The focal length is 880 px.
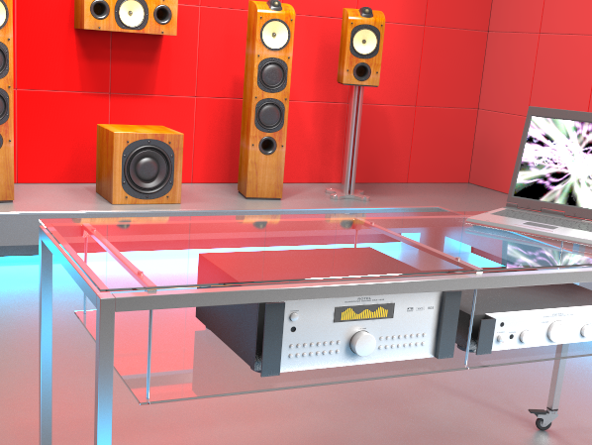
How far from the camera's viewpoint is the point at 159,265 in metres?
1.58

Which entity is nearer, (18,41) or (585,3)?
(18,41)

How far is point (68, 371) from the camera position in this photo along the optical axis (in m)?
2.85

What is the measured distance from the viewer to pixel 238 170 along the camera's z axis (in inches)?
209

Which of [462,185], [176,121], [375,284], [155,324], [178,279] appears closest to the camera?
[178,279]

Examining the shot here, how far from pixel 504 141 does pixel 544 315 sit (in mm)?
3983

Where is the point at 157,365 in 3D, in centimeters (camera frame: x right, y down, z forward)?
(-27, 27, 167)

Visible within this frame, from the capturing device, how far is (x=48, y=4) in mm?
4633

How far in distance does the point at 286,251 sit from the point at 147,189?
2784 mm

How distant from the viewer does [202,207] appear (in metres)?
4.48

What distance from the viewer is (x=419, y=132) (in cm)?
580

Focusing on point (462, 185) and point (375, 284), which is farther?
point (462, 185)

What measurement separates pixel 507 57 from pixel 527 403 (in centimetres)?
331

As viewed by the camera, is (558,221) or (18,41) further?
(18,41)

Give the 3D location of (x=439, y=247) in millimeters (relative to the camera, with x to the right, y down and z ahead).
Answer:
(310, 54, 1910)

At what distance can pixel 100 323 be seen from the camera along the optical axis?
1.42 m

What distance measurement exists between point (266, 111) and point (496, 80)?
184 centimetres

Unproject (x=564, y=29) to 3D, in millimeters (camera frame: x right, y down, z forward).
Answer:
(1567, -1122, 5243)

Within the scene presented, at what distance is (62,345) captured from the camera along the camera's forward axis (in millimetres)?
3082

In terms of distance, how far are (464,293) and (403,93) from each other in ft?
12.6

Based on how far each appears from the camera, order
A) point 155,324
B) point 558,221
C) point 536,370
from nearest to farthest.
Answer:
1. point 155,324
2. point 558,221
3. point 536,370

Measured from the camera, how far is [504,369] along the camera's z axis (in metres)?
3.20

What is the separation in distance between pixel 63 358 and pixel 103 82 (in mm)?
2258
